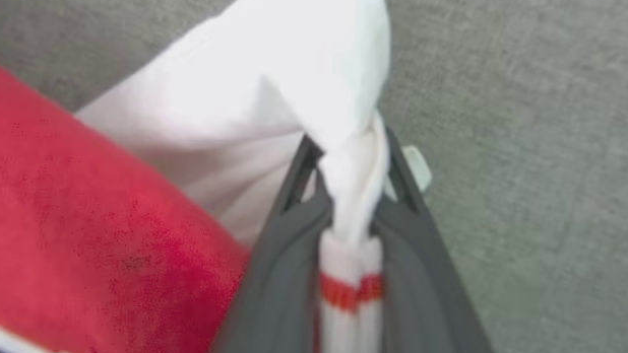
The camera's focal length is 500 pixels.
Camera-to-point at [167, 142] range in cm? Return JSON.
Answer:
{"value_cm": 11.3}
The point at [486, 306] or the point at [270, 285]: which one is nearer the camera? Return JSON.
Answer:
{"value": "point at [270, 285]"}
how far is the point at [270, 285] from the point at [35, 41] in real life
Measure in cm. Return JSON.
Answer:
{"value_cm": 10.4}
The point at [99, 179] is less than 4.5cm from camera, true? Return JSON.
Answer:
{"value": false}
